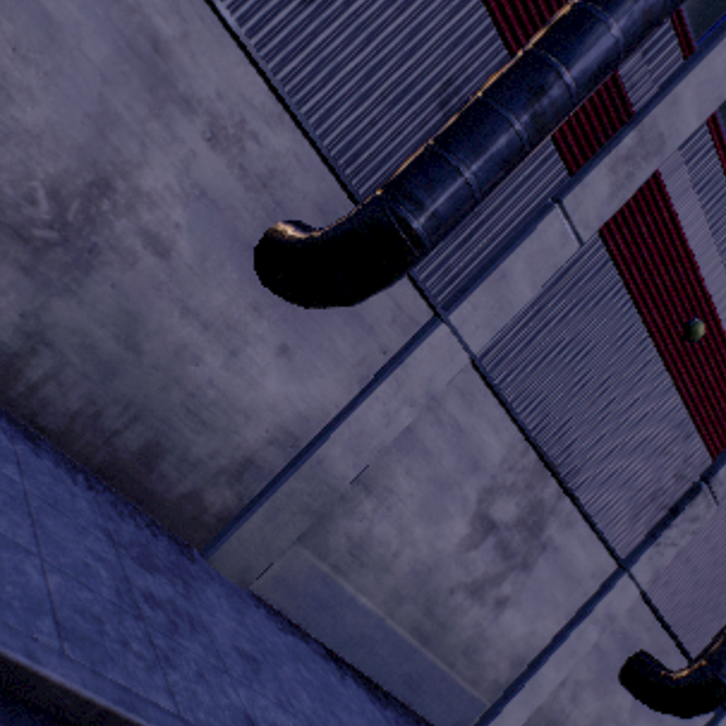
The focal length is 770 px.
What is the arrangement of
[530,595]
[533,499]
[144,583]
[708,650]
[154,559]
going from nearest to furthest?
[144,583], [154,559], [533,499], [530,595], [708,650]

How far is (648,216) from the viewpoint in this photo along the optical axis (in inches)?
509

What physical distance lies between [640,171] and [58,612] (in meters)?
10.5

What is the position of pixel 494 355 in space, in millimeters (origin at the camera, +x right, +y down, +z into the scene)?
(2119, -116, 12376)

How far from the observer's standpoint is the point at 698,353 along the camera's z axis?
14.9 metres

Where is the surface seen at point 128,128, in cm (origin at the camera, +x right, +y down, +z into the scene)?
(-263, -262, 851)

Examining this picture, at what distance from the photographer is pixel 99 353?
30.4 feet

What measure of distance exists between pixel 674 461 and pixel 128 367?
37.3 ft

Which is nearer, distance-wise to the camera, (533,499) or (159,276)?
(159,276)

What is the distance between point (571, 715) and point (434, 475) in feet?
27.4

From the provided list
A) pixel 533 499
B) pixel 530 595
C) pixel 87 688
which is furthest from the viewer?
pixel 530 595

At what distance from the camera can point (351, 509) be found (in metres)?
12.1

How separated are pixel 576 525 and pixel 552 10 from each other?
927 cm

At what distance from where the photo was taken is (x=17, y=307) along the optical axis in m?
8.62

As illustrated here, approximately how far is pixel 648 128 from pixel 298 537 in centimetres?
834

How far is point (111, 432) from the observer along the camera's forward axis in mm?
9686

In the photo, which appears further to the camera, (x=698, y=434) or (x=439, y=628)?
(x=698, y=434)

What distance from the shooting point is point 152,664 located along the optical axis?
654 cm

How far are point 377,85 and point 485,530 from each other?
7918 mm

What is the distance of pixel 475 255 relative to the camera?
37.6 feet

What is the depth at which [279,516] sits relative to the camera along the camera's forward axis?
11.2 metres

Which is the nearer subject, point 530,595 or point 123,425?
point 123,425

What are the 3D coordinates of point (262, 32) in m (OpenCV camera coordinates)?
(-1.17, -3.84, 8.84)
